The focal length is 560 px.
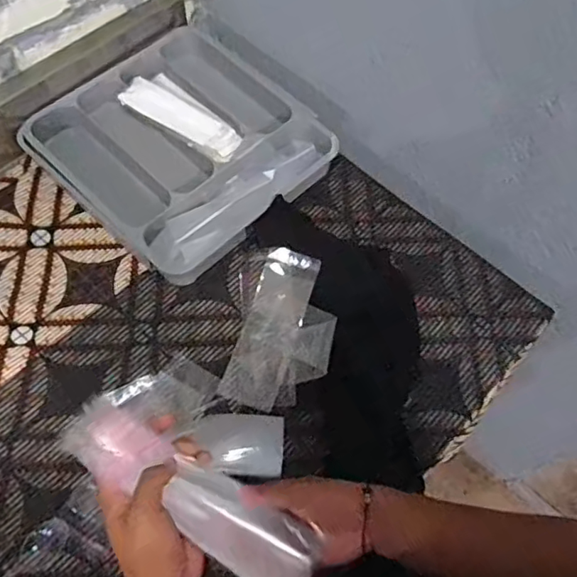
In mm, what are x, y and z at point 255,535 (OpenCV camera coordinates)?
(-29, 219, 498)

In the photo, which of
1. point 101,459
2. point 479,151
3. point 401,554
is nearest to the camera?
point 101,459

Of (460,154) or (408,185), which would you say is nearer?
(460,154)

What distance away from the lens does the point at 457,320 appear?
0.739 m

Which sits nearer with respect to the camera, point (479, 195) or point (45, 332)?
point (45, 332)

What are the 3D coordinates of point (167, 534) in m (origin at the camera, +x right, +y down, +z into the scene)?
(-0.096, 0.194, 0.442)

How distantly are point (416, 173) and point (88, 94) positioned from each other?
498mm

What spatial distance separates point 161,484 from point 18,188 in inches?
20.95

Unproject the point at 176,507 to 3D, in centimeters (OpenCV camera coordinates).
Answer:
(-9.4, 18.4, 47.2)

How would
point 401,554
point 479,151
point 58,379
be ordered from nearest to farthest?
point 401,554
point 58,379
point 479,151

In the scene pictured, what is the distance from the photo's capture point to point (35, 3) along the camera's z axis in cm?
73.8

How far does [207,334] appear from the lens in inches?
28.25

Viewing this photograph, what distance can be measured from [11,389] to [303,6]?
0.638 metres

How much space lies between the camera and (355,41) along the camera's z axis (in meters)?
0.780

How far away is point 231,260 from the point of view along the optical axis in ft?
2.497

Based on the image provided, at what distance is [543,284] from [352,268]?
33.2cm

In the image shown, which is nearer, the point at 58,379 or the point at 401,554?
the point at 401,554

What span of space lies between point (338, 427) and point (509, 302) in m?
0.293

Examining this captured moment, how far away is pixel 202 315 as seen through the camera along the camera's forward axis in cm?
73.0

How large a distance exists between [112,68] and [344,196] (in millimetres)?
398

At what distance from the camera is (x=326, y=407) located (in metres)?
0.671

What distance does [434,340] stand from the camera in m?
0.725

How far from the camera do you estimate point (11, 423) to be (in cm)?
65.6
